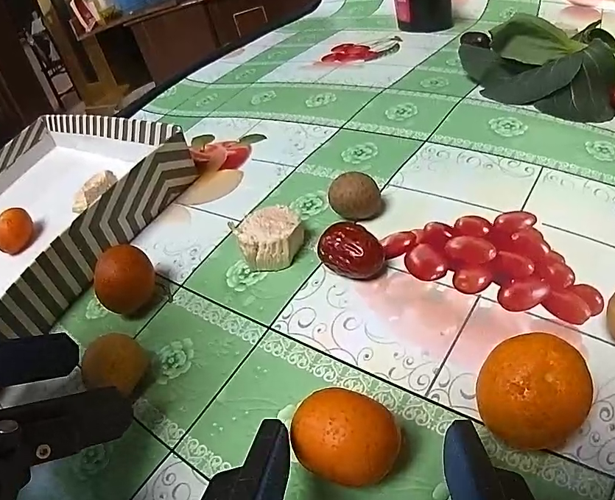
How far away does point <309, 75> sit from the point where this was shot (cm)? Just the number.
36.6
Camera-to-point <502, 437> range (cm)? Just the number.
10.9
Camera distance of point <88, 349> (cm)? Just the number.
16.6
